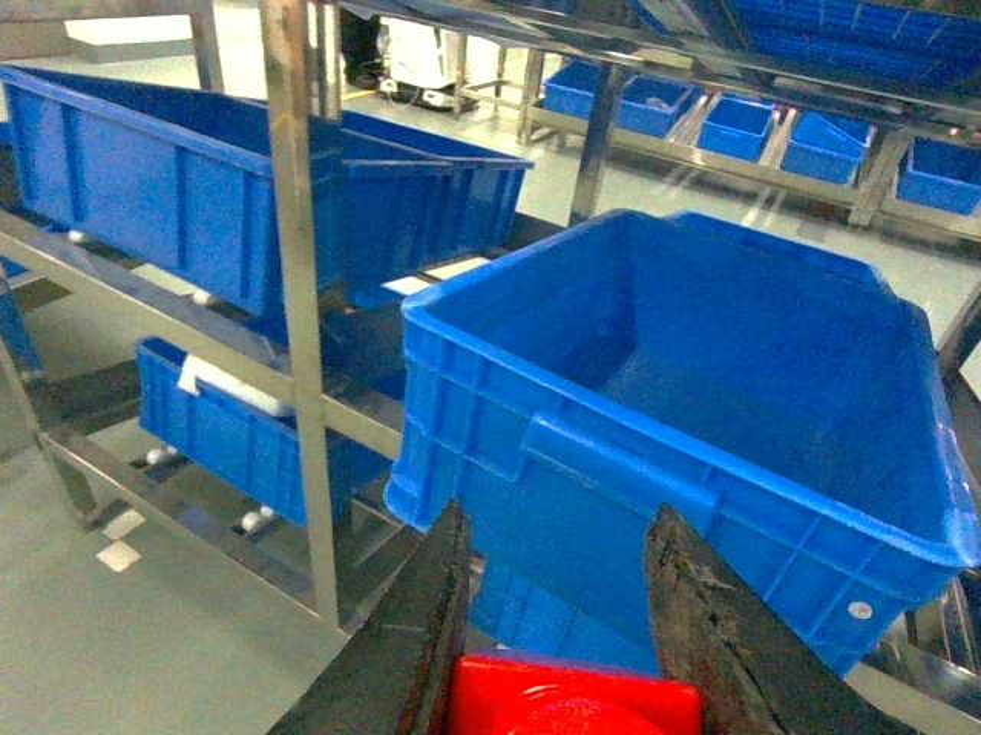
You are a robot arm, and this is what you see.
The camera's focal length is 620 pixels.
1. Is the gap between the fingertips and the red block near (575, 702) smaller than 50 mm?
Yes
